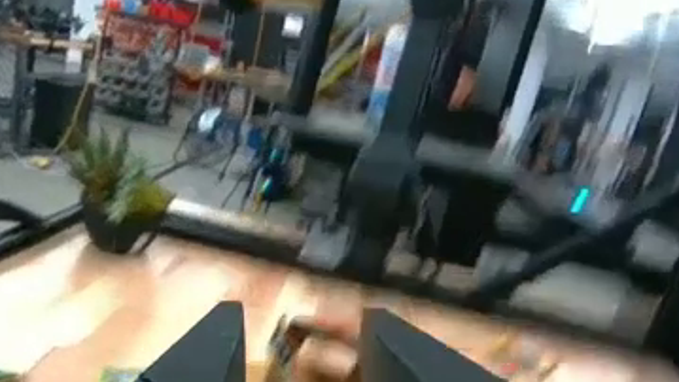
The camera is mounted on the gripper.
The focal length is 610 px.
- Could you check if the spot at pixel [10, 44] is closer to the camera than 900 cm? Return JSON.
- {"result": true}
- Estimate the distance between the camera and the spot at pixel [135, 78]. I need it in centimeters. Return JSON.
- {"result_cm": 401.0}
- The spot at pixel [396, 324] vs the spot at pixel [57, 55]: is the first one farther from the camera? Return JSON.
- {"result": false}
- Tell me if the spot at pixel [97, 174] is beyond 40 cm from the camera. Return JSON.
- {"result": true}
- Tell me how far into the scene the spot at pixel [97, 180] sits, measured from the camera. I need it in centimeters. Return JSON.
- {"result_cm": 74.9}
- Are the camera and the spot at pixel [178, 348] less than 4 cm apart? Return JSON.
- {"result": false}
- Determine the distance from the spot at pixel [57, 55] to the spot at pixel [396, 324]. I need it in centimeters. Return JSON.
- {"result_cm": 444.3}
